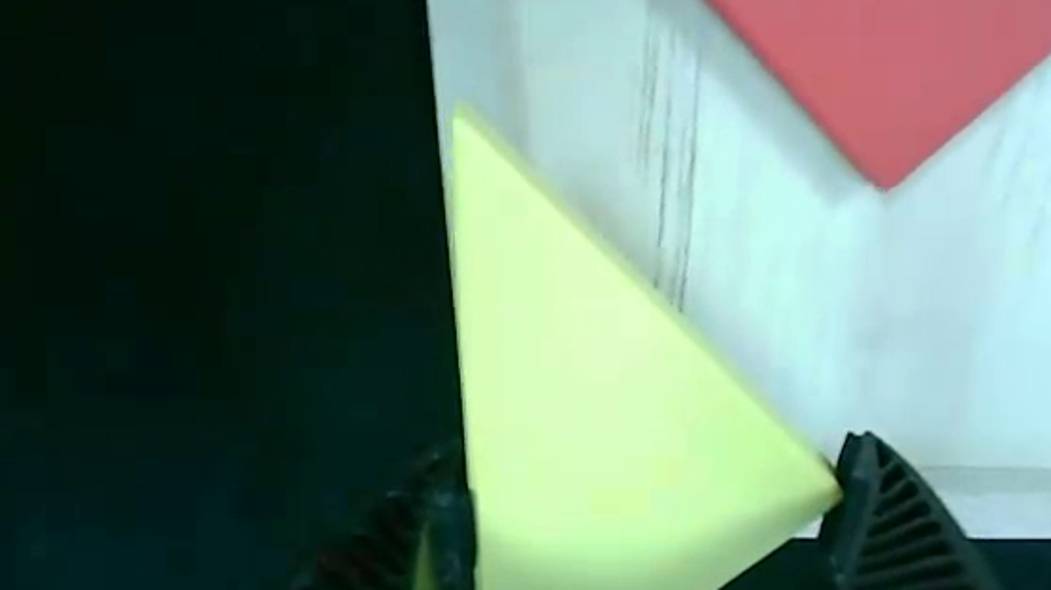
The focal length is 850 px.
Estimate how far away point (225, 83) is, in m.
0.121
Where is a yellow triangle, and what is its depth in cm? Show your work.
Pixel: (572, 389)
Edge pixels: (464, 425), (764, 404)
Apparent size = sqrt((764 - 464)^2 + (425 - 404)^2) = 301 px
Physical size: about 4.0 cm
Depth = focal length * physical size / apparent size = 850 * 4.0 / 301 = 11.3 cm
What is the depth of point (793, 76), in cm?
11.4
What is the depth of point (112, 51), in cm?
11.9
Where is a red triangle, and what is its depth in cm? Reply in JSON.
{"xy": [891, 12], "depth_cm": 11.1}
